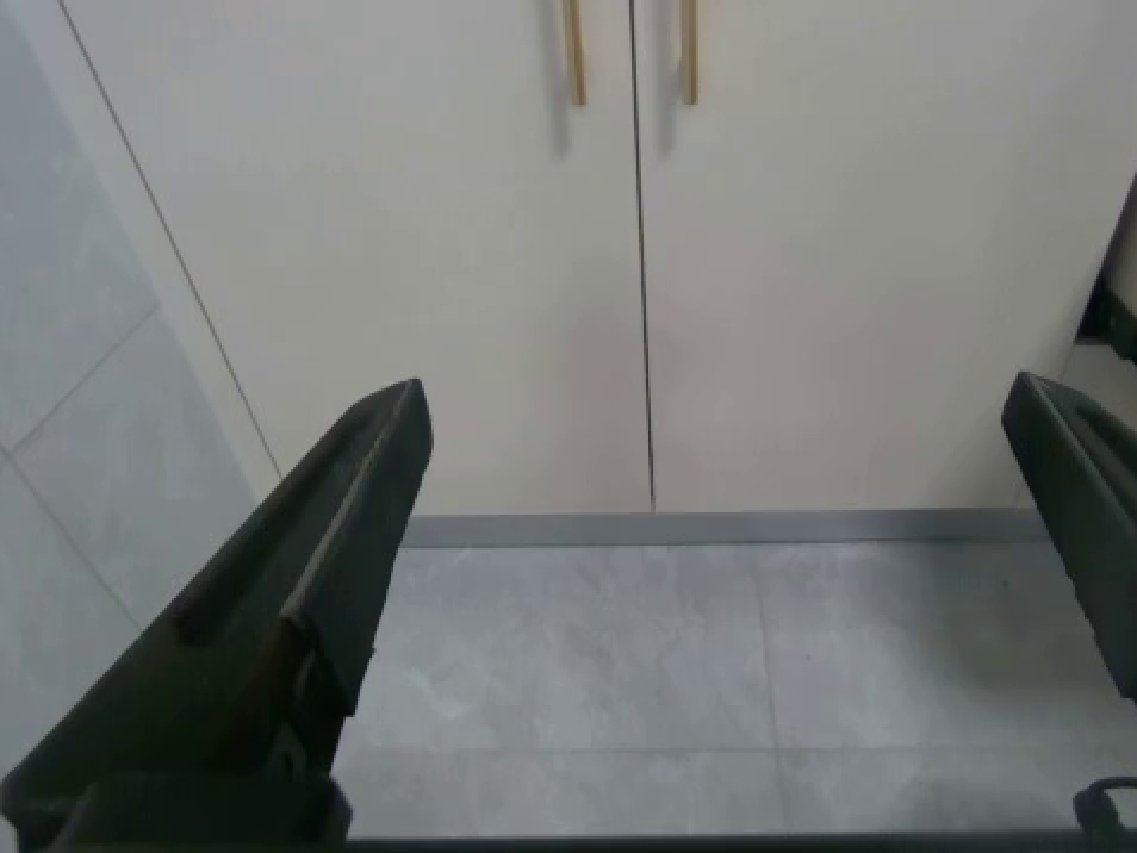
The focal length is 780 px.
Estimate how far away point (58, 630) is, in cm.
57.8
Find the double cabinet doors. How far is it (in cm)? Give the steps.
Location: (861, 239)
Edges: (182, 257), (1097, 257)
Apparent span = 1097 − 182 = 915 px
True span ≈ 79.3 cm
Depth = focal length × true span / apparent span = 780 × 79.3 / 915 = 67.6 cm
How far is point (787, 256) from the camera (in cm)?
67.3
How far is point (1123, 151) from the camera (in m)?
0.615
